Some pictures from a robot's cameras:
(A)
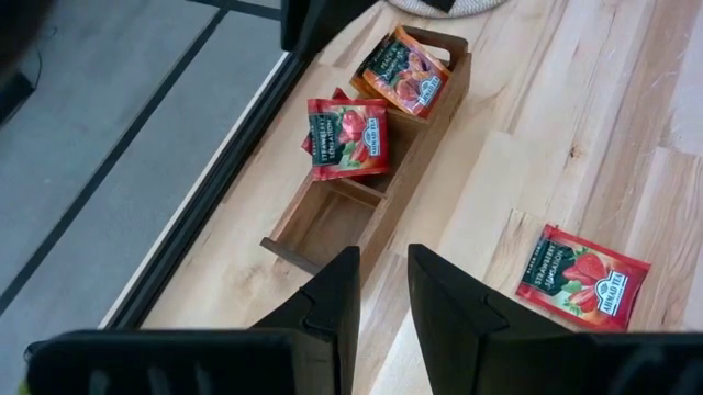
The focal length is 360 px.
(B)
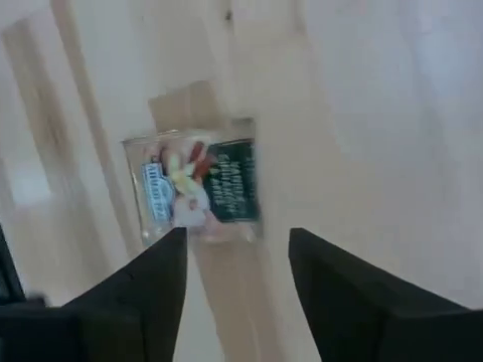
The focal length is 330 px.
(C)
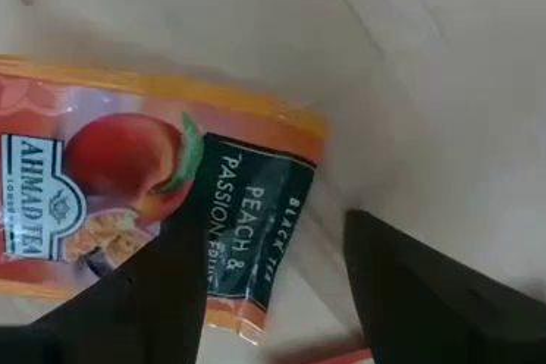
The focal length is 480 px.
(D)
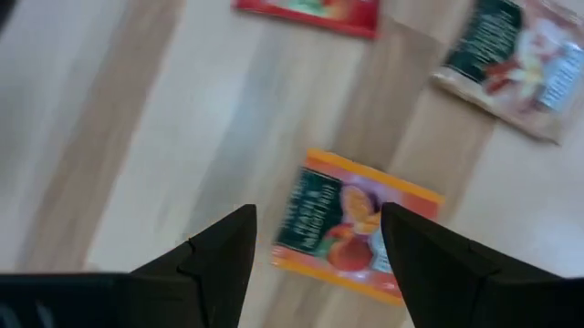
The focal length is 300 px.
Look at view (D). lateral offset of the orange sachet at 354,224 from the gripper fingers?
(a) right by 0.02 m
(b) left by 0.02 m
(a) right by 0.02 m
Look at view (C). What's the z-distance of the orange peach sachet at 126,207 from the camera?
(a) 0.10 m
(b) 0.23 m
(a) 0.10 m
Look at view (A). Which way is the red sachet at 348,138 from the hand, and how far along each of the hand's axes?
left by 0.02 m; up by 0.00 m; forward by 0.20 m
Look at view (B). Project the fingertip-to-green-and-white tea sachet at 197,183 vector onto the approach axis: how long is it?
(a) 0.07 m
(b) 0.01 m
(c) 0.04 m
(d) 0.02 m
(a) 0.07 m
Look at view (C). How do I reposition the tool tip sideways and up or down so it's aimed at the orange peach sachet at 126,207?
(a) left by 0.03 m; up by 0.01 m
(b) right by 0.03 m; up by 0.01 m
(a) left by 0.03 m; up by 0.01 m
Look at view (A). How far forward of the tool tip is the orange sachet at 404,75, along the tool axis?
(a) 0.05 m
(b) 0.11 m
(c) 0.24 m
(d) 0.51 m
(c) 0.24 m
